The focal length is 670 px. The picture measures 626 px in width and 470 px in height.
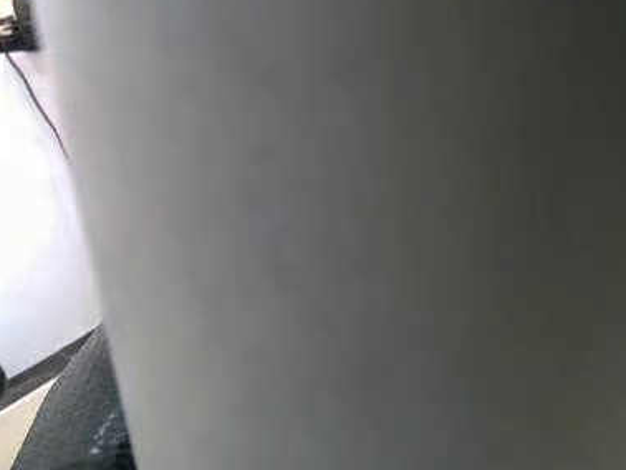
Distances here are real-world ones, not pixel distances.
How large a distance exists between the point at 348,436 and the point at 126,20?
0.035 meters

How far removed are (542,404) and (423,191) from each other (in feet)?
0.069

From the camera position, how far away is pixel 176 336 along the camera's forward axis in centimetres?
5.4

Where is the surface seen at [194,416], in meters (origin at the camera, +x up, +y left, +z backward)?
(-0.015, 0.010, -0.057)

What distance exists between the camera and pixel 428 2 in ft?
0.126

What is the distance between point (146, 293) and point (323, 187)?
0.061 ft

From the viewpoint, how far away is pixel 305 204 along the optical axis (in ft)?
0.148

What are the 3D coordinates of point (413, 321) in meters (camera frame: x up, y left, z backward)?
(-0.006, -0.007, -0.048)

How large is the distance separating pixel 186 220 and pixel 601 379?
0.034m

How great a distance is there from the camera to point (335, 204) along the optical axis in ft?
0.147

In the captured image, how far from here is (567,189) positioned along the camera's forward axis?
4.4 centimetres

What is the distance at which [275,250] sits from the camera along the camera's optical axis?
0.155ft

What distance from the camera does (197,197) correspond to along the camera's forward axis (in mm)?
47

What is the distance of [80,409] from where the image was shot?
0.234 feet

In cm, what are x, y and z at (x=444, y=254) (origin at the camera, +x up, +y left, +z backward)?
(-0.1, -0.9, -4.6)

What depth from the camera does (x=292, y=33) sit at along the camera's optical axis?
4.0cm
